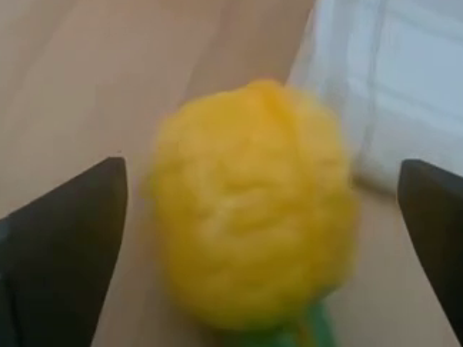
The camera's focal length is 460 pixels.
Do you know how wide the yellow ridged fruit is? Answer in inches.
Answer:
1.7 inches
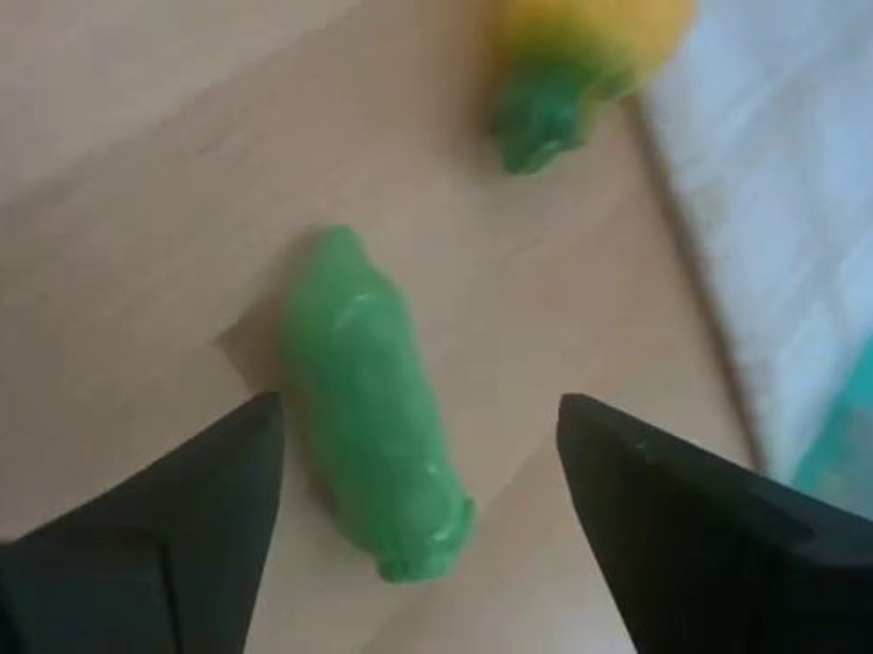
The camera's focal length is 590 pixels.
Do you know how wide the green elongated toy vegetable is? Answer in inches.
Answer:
1.2 inches
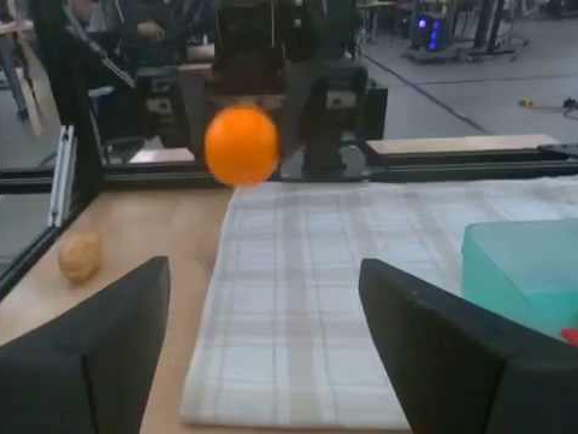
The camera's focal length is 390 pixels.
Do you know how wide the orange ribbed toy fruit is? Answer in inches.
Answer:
1.9 inches
